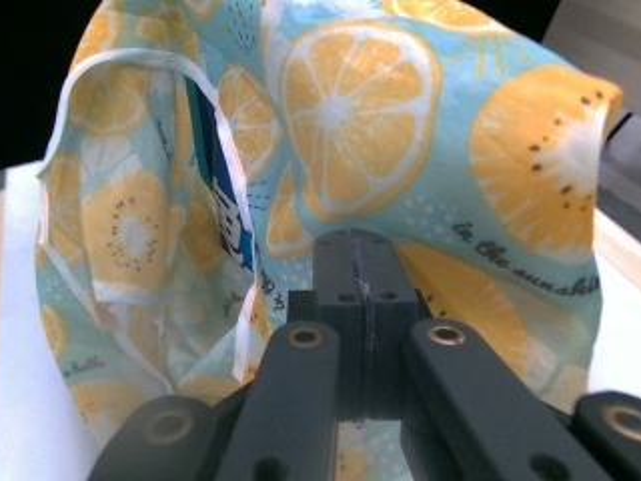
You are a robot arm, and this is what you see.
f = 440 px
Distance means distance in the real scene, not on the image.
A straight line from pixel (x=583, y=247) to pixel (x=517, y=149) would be 2.4 cm long.
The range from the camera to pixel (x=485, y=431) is 5.2 cm.
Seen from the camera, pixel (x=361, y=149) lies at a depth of 9.6 cm.
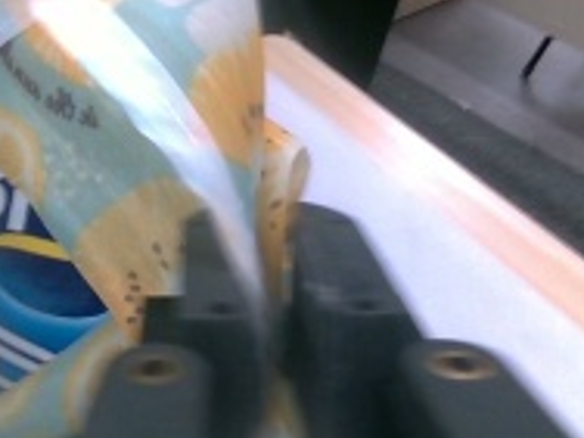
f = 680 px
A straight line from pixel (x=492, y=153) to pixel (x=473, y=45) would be 47.7 cm long.
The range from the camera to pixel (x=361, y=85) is 153.2 cm.
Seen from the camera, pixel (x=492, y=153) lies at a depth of 163.1 cm.
